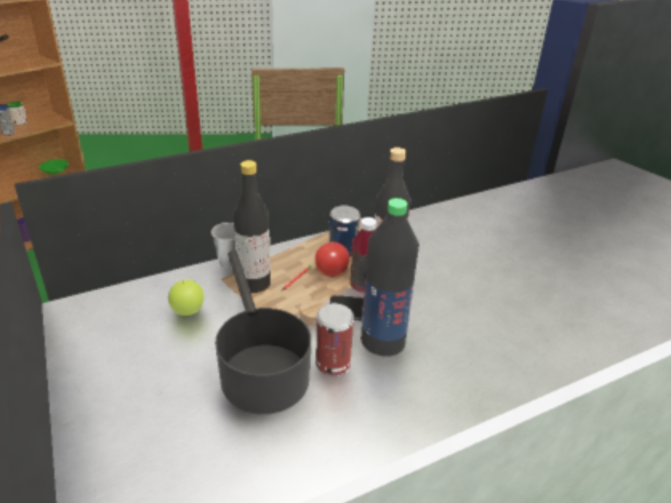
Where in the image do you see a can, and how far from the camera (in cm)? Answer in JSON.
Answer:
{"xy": [345, 226], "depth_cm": 125.9}

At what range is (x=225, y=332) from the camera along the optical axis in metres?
0.96

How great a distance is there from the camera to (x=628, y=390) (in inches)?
35.29

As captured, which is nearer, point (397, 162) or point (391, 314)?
point (391, 314)

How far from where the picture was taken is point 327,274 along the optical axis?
1.22 metres

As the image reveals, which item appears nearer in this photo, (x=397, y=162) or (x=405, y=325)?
(x=405, y=325)

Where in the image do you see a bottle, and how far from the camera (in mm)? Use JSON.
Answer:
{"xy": [389, 282], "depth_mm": 944}

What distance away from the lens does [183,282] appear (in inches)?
42.56

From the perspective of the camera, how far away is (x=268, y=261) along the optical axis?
1.16 m

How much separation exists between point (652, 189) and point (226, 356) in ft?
4.59

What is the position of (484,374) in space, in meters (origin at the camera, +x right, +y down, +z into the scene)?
(0.267, 0.223, 1.020)

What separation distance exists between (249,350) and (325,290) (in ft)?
0.82

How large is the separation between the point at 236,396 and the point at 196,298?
25.8cm

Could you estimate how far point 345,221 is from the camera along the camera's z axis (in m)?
1.25

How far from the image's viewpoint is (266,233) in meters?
1.12

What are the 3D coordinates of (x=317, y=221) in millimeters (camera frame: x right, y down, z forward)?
(-67, -103, 1813)

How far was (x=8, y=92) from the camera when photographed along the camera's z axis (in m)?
2.35

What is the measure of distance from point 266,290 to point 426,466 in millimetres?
583

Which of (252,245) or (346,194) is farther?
(346,194)
